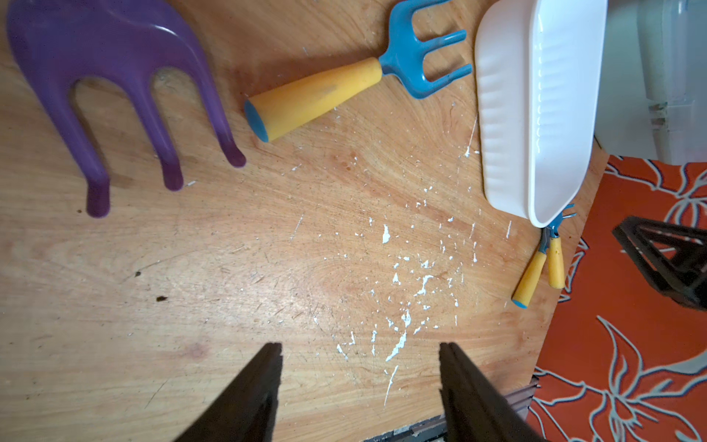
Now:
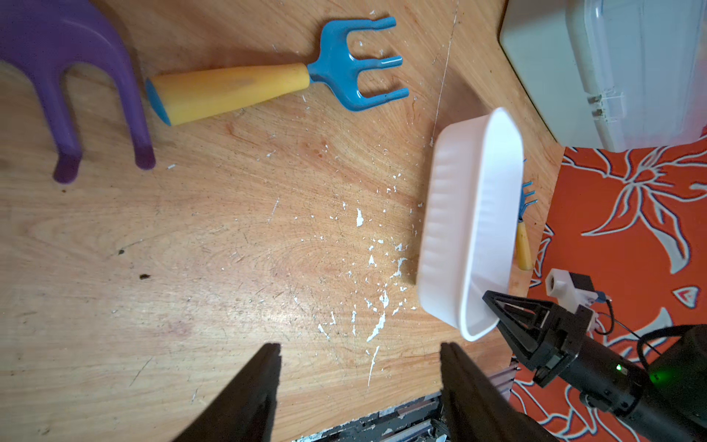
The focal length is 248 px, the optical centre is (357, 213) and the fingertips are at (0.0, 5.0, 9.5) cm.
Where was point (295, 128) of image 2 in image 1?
[324, 139]
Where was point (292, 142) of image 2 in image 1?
[320, 154]
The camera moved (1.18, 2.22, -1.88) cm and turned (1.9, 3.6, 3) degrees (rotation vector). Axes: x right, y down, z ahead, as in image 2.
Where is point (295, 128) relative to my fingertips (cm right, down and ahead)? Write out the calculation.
In image 1: (324, 139)
Lens distortion: small
With the camera's turn undone = (324, 139) rotated by (-1.9, -3.6, -3) degrees = (305, 149)
Shift in y = 149 - 128 = 21 px
Pixels from centre = 149 - 213 = -64 px
Depth = (focal length * move down - pixels from centre * move ahead) / shift = (248 * 2.22 - (-64) * (-1.88)) / 21 = (550.56 - 120.32) / 21 = 430.24 / 21 = 20.5 cm
Right of the camera ~ -5.1 cm
Down from the camera ~ -6.6 cm
Offset = (right, down, depth) - fingertips = (-5.1, -6.6, 20.5) - (0.0, 5.0, 9.5) = (-5.1, -11.6, 11.0) cm
If I closed now, would that point be between the fingertips? no
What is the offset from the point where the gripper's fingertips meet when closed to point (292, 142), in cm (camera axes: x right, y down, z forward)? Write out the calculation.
In image 1: (320, 154)
Lens distortion: small
With the camera's turn undone = (320, 154) rotated by (-1.9, -3.6, -3) degrees = (301, 164)
Shift in y = 164 - 142 = 22 px
Pixels from centre = 164 - 213 = -49 px
Depth = (focal length * move down - pixels from centre * move ahead) / shift = (248 * 2.22 - (-49) * (-1.88)) / 22 = (550.56 - 92.12) / 22 = 458.44 / 22 = 20.8 cm
Right of the camera ~ -5.4 cm
Down from the camera ~ -5.7 cm
Offset = (right, down, depth) - fingertips = (-5.4, -5.7, 20.8) - (0.0, 5.0, 9.5) = (-5.4, -10.7, 11.3) cm
If I closed now, would that point be between the fingertips? no
